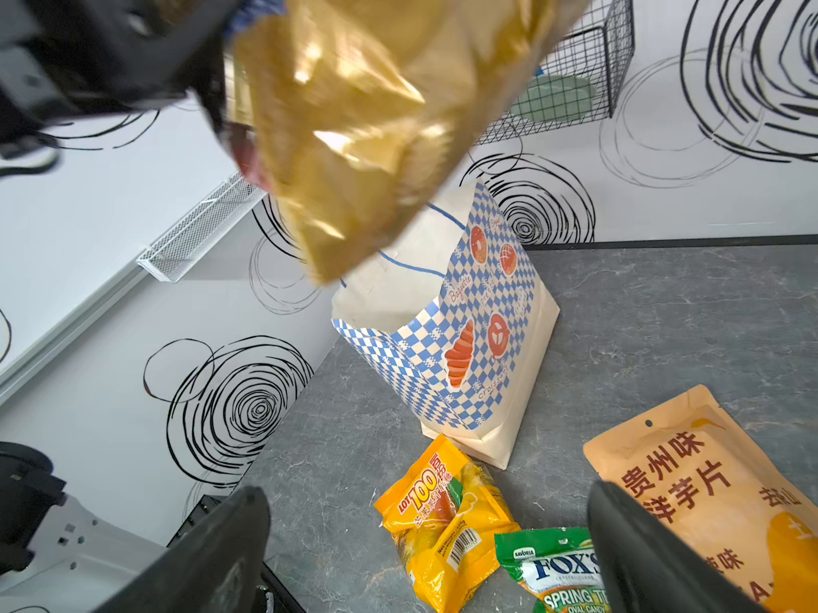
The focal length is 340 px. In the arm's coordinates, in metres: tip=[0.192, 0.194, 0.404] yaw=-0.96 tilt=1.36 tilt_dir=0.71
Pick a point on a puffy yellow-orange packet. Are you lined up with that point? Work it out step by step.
Puffy yellow-orange packet: at (442, 509)
Going straight down, the gripper lands: below the image
Offset right in the image ≈ -0.136 m
Offset up in the image ≈ 0.130 m
Image right, in the arm's axes = (cos(yaw), sin(yaw)) = (cos(-0.96), sin(-0.96)) = (0.574, -0.819)
Image up, in the arm's axes = (-sin(yaw), cos(yaw)) = (0.819, 0.574)
Move = offset right × image right + offset up × image up = -0.136 × (0.574, -0.819) + 0.130 × (0.819, 0.574) = (0.028, 0.186) m
Target = tip + move = (0.192, 0.194) + (0.028, 0.186) = (0.220, 0.380) m
Length of the move = √(0.028² + 0.186²) = 0.188 m
Lined up (within 0.02 m)? 0.188 ≥ 0.02, so no
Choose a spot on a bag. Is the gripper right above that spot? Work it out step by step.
Bag: at (446, 309)
Going straight down, the gripper lands: below the image
Offset right in the image ≈ -0.039 m
Offset up in the image ≈ 0.234 m
Image right, in the arm's axes = (cos(yaw), sin(yaw)) = (cos(-0.96), sin(-0.96)) = (0.574, -0.819)
Image up, in the arm's axes = (-sin(yaw), cos(yaw)) = (0.819, 0.574)
Move = offset right × image right + offset up × image up = -0.039 × (0.574, -0.819) + 0.234 × (0.819, 0.574) = (0.169, 0.166) m
Target = tip + move = (0.192, 0.194) + (0.169, 0.166) = (0.361, 0.360) m
Length of the move = √(0.169² + 0.166²) = 0.237 m
Lined up (within 0.02 m)? 0.237 ≥ 0.02, so no
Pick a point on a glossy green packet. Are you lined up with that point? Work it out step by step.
Glossy green packet: at (548, 558)
Going straight down, the gripper lands: below the image
Offset right in the image ≈ -0.025 m
Offset up in the image ≈ 0.071 m
Image right, in the arm's axes = (cos(yaw), sin(yaw)) = (cos(-0.96), sin(-0.96)) = (0.574, -0.819)
Image up, in the arm's axes = (-sin(yaw), cos(yaw)) = (0.819, 0.574)
Move = offset right × image right + offset up × image up = -0.025 × (0.574, -0.819) + 0.071 × (0.819, 0.574) = (0.044, 0.061) m
Target = tip + move = (0.192, 0.194) + (0.044, 0.061) = (0.236, 0.255) m
Length of the move = √(0.044² + 0.061²) = 0.075 m
Lined up (within 0.02 m)? 0.075 ≥ 0.02, so no
